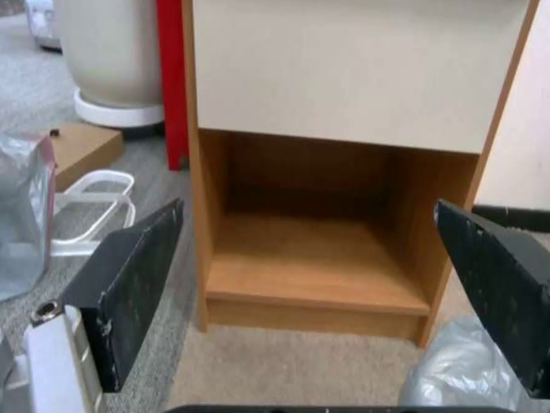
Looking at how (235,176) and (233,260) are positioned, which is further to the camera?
(235,176)

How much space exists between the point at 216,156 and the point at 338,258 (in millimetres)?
265

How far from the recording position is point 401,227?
629mm

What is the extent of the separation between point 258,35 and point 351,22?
0.10 meters

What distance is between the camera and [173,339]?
0.51 meters

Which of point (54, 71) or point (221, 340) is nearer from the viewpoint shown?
point (221, 340)

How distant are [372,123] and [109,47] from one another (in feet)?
2.71

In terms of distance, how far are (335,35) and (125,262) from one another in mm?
304

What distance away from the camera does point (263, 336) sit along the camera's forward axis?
51.8 cm

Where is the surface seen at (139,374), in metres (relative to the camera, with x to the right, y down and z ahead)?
(-0.204, 0.189, 0.459)

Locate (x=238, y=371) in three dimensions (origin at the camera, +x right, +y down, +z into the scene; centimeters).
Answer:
(-5.6, 19.1, 47.3)

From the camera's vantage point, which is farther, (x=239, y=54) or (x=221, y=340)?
(x=221, y=340)

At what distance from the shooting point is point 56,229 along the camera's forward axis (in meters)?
0.68

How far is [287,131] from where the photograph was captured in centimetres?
37.2

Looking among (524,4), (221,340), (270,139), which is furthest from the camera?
(270,139)

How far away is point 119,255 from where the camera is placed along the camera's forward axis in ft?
0.29

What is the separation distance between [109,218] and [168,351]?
35.2 centimetres

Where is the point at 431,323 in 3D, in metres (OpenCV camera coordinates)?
(0.263, 0.147, 0.504)

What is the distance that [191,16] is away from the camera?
12.70 inches

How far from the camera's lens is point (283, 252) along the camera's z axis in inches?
22.39

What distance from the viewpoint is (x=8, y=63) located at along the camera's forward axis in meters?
1.63

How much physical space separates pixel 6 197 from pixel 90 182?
0.28m

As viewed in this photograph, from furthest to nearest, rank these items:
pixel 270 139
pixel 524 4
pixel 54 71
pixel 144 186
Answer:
pixel 54 71
pixel 144 186
pixel 270 139
pixel 524 4
